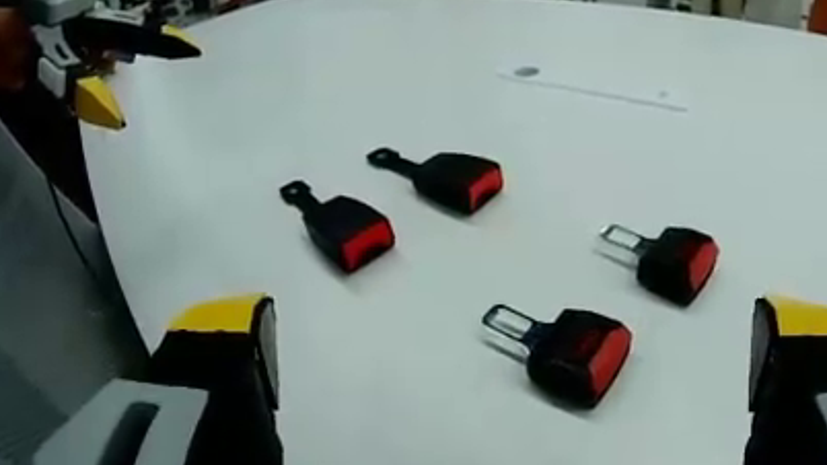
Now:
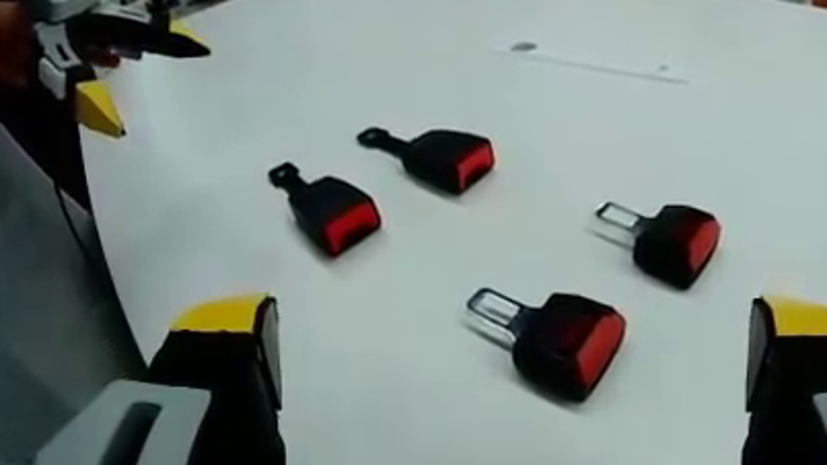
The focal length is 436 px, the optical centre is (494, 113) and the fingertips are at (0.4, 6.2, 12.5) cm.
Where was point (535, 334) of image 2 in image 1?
[549, 346]
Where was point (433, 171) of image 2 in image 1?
[444, 192]
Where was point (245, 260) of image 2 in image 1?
[258, 272]
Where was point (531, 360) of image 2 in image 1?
[544, 371]
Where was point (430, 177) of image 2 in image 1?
[442, 198]
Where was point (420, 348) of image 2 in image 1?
[437, 360]
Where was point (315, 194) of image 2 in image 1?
[329, 212]
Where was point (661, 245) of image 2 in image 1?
[663, 266]
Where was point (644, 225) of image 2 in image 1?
[647, 246]
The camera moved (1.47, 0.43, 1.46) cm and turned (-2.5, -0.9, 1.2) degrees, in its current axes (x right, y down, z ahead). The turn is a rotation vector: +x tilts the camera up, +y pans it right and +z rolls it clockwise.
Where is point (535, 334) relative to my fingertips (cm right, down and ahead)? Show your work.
In image 1: (549, 346)
Lens distortion: too large to triangulate
Depth by eye: about 20.1 cm
Right of the camera: about 2.1 cm
Down from the camera: about 11.2 cm
Offset = (right, down, depth) - fingertips = (2.1, 11.2, 20.1) - (0.4, 6.2, 12.5) = (1.7, 5.0, 7.6) cm
Between the fingers? no
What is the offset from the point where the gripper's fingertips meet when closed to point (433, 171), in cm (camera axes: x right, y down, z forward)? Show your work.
In image 1: (444, 192)
Lens distortion: small
Corrected for the turn = (444, 192) rotated by (2.5, 0.9, -1.2) degrees = (453, 173)
Disparity in x = 453 - 433 = 20 px
Pixels from centre = 453 - 494 = -41 px
Depth = (focal length * move right - pixels from centre * move ahead) / disparity = (436 * 1.47 - (-41) * 1.46) / 20 = (640.92 - (-59.86)) / 20 = 700.78 / 20 = 35.0 cm
Right of the camera = (x - centre x) * depth / focal length = (433 - 494) * 35.0 / 436 = -4.9 cm
Down from the camera = (y - centre y) * depth / focal length = (171 - 113) * 35.0 / 436 = 4.7 cm
Offset = (right, down, depth) - fingertips = (-4.9, 4.7, 35.0) - (0.4, 6.2, 12.5) = (-5.3, -1.5, 22.5) cm
Between the fingers? no
